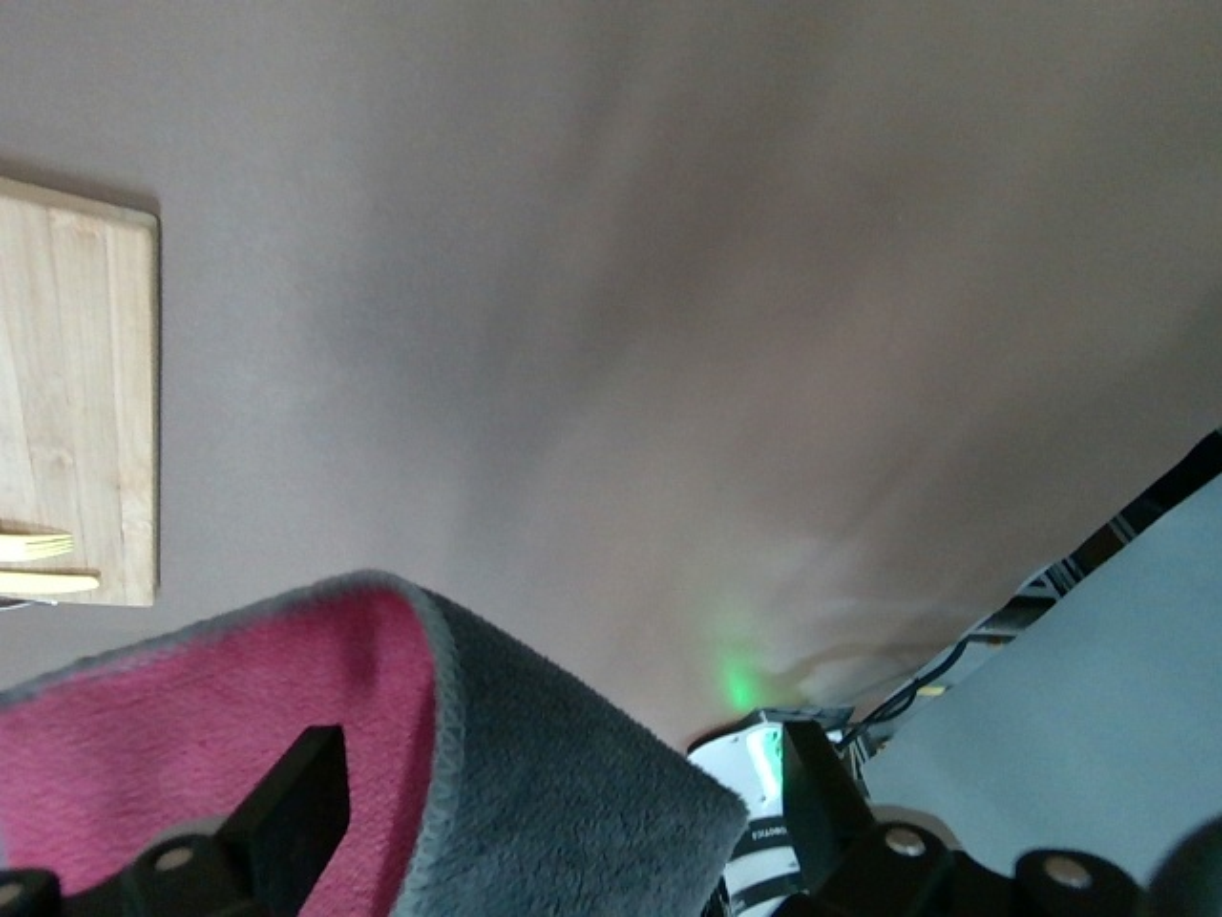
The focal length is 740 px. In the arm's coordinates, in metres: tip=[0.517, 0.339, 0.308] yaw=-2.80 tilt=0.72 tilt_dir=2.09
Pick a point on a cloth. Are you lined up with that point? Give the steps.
Cloth: pixel (537, 767)
Spot straight below the gripper: (495, 138)
Error right in the image ≈ -0.008 m (as if seen from straight overhead; perspective puts the point's pixel right of the landing spot)
Error up in the image ≈ -0.004 m
Image right, in the arm's axes = (cos(yaw), sin(yaw)) = (cos(-2.80), sin(-2.80)) = (-0.942, -0.335)
Image up, in the arm's axes = (-sin(yaw), cos(yaw)) = (0.335, -0.942)
Move = error right · image right + error up · image up = -0.008 · (-0.942, -0.335) + (-0.004) · (0.335, -0.942) = (0.006, 0.006) m
New position = tip + move = (0.517, 0.339) + (0.006, 0.006) = (0.523, 0.345) m
Distance to move = √(0.006² + 0.006²) = 0.008 m
Lined up (within 0.02 m)? 0.008 < 0.02, so yes
